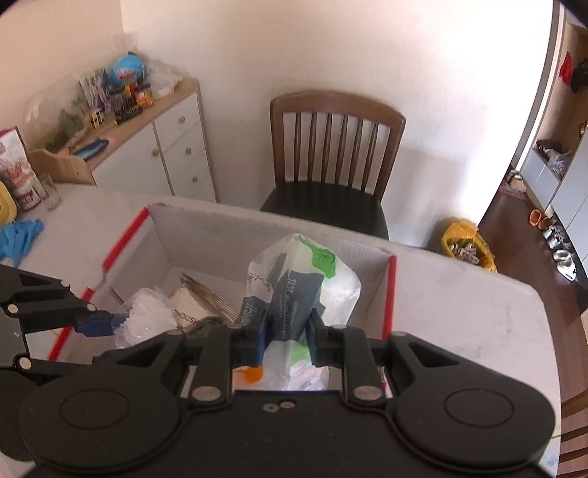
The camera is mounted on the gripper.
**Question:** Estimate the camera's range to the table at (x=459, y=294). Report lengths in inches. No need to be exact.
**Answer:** Around 13 inches.

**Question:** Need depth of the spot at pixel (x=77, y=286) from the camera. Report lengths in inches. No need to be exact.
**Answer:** The depth is 13 inches.

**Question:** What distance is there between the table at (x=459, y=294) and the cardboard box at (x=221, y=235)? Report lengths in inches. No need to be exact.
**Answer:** approx 13 inches

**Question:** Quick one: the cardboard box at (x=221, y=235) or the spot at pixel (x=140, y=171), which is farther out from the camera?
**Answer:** The spot at pixel (x=140, y=171) is further away.

